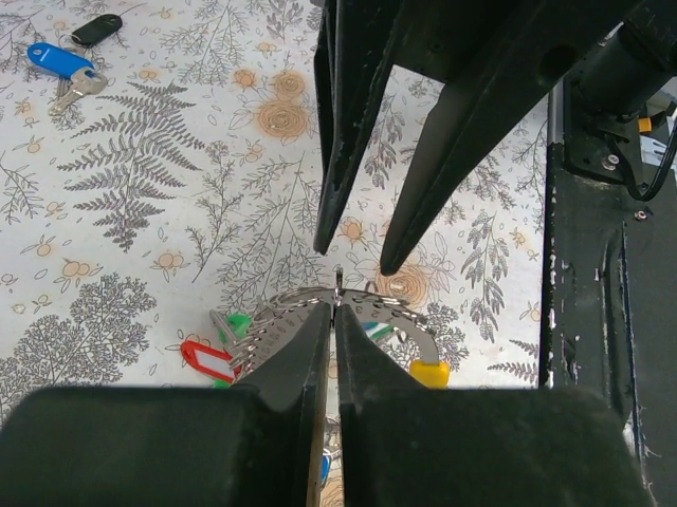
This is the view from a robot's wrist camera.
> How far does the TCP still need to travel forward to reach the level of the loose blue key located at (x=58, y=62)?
Approx. 250 millimeters.
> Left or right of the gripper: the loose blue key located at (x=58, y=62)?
The loose blue key located at (x=58, y=62)? left.
